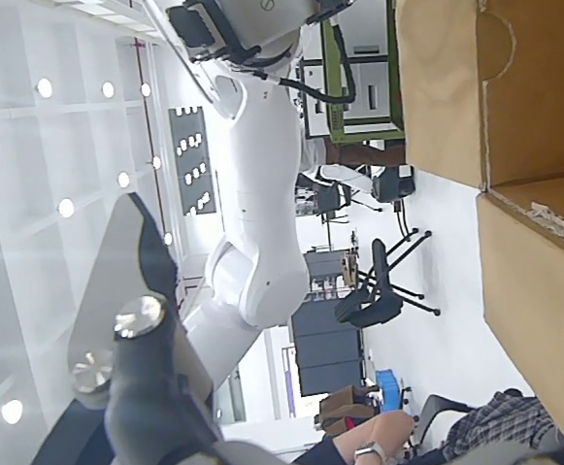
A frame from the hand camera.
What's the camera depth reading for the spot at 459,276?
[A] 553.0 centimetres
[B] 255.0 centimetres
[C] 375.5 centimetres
B
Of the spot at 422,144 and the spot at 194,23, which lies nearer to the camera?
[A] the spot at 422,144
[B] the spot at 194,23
B
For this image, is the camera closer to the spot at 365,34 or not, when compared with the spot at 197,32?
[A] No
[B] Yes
A
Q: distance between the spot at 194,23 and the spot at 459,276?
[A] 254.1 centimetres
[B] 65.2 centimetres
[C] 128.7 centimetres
A
